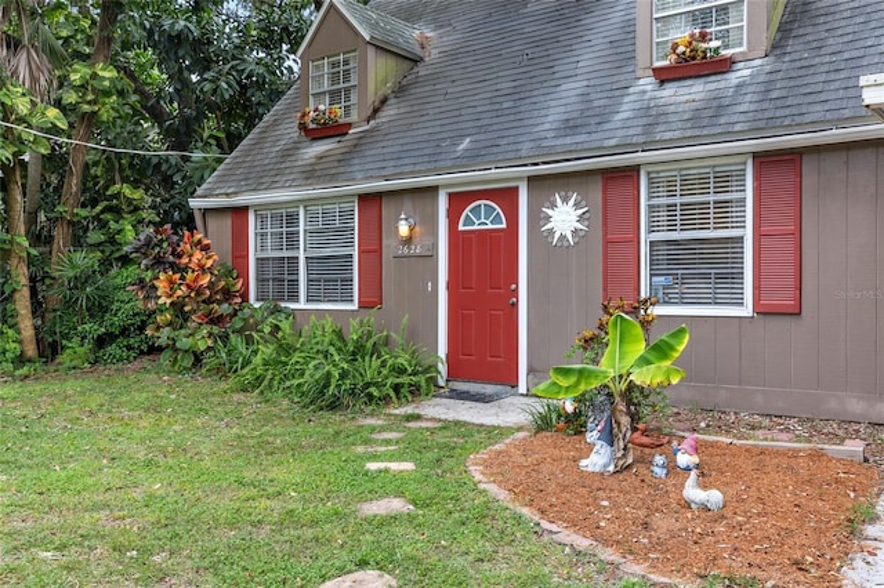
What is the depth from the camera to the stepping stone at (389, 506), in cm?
376.6
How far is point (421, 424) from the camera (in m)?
6.04
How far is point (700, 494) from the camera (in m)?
3.58
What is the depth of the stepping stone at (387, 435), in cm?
562.5
